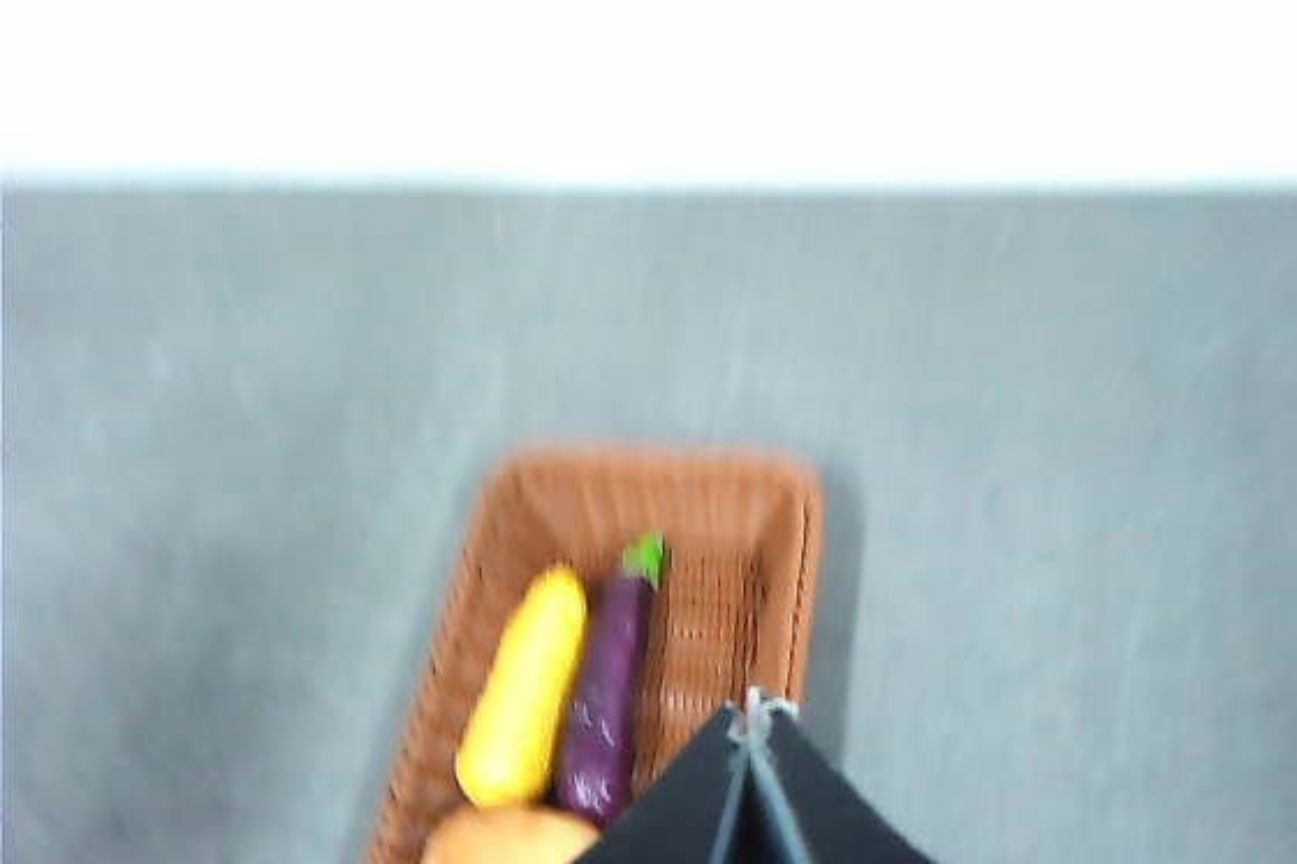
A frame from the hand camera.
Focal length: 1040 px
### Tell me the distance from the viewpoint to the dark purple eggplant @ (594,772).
The camera is 50.7 cm from the dark purple eggplant @ (594,772).

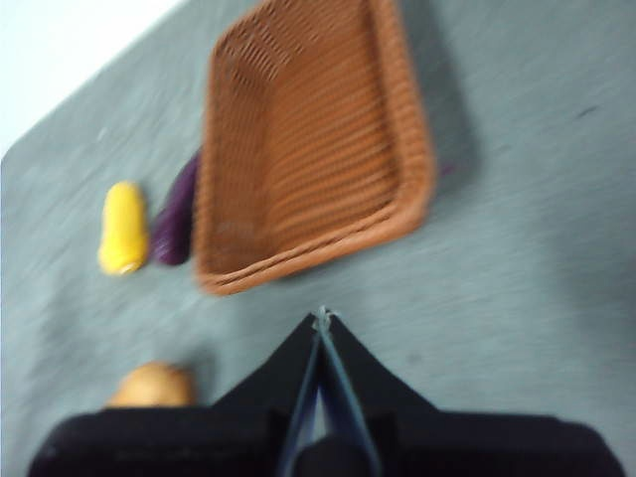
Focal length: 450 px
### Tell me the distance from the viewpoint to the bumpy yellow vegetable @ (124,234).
The camera is 48.8 cm from the bumpy yellow vegetable @ (124,234).

